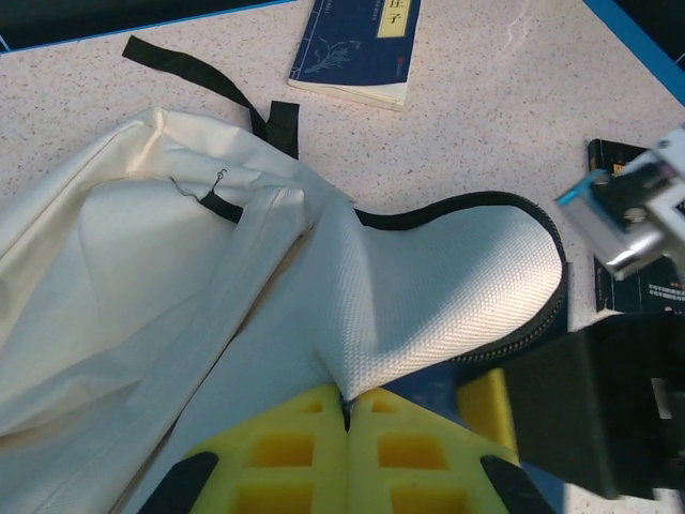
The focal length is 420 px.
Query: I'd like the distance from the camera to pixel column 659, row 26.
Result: Approx. 584 millimetres.
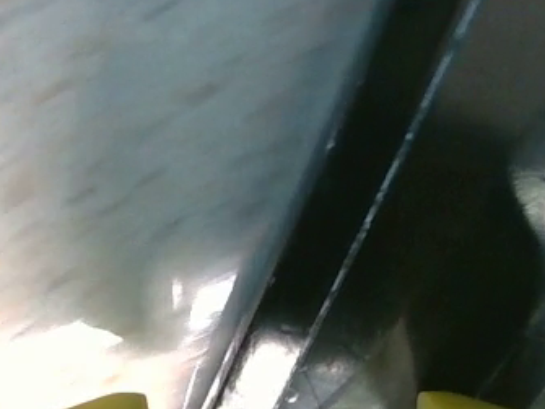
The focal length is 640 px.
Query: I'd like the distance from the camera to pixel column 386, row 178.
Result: Approx. 79 millimetres.
